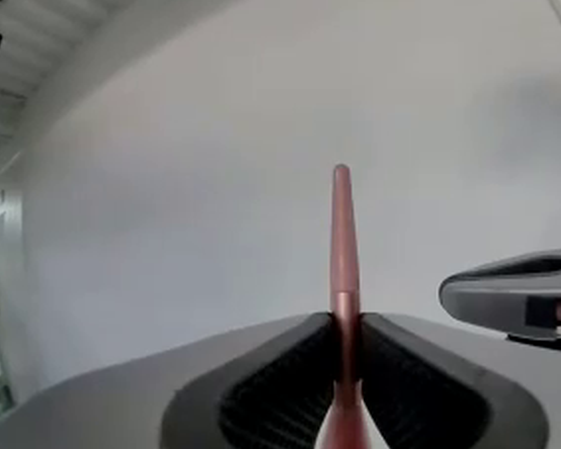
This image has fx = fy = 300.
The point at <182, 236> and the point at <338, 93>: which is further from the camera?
The point at <182, 236>

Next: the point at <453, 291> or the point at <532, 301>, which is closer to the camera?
The point at <532, 301>

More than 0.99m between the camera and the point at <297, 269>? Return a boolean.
False

